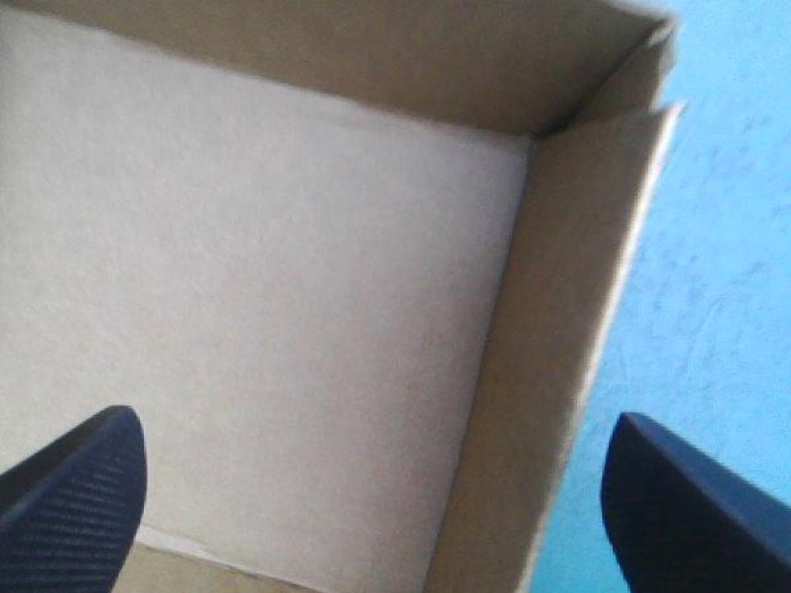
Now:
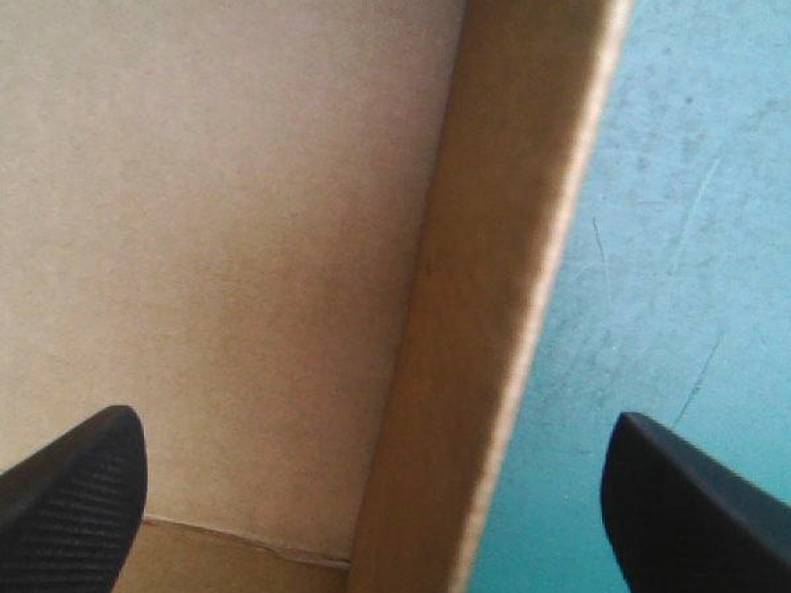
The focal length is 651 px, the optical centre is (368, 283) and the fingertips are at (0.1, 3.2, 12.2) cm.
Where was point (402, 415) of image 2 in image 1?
[471, 490]
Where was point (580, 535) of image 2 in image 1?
out of view
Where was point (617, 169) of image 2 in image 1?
[638, 309]
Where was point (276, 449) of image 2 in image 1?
[361, 519]
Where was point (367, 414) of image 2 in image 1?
[436, 493]
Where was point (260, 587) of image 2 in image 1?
out of view
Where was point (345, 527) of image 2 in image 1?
[413, 592]
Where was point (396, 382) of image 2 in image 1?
[463, 466]
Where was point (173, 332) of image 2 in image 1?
[288, 417]
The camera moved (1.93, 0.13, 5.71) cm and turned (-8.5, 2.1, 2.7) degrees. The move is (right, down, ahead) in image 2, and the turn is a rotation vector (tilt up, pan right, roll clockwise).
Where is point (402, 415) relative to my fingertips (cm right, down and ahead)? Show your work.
Same point in image 1: (471, 490)
Lens distortion: small
With the camera's turn undone = (471, 490) rotated by (8.5, -2.1, -2.7) degrees = (451, 383)
Parallax in x = 451 − 402 = 49 px
Pixels from centre = 451 − 368 = 83 px
Depth = (focal length × move right − pixels from centre × move ahead) / parallax = (651 × 1.93 − 83 × 5.71) / 49 = (1256.43 − 473.93) / 49 = 782.5 / 49 = 16.0 cm
Right of the camera = (x − centre x) × depth / focal length = (402 − 368) × 16.0 / 651 = 0.8 cm
Down from the camera = (y − centre y) × depth / focal length = (415 − 283) × 16.0 / 651 = 3.2 cm
From the fingertips = (right, down, depth) − fingertips = (0.8, 3.2, 16.0) − (0.1, 3.2, 12.2) = (0.7, 0.0, 3.8) cm
Between the fingers? no
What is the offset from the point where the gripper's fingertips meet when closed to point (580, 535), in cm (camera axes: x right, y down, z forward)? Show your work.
Same point in image 1: out of view, so can't triangulate
Depth ≈ 20.2 cm
Right of the camera = (x − centre x) × depth / focal length = (580 − 368) × 20.2 / 651 = 6.6 cm
Down from the camera = (y − centre y) × depth / focal length = (535 − 283) × 20.2 / 651 = 7.8 cm
From the fingertips = (right, down, depth) − fingertips = (6.6, 7.8, 20.2) − (0.1, 3.2, 12.2) = (6.5, 4.6, 8.0) cm
Between the fingers? no
